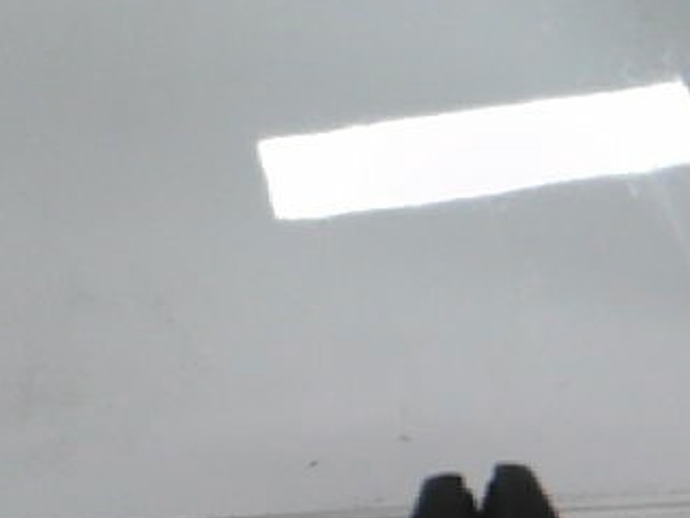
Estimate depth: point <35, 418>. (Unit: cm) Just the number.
27.0
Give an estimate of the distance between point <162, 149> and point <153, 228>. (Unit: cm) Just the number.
2.3
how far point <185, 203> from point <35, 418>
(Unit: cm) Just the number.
6.5
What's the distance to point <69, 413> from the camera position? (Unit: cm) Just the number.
27.0
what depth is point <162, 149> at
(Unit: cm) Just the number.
29.4
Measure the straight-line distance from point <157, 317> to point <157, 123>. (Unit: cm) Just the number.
5.6
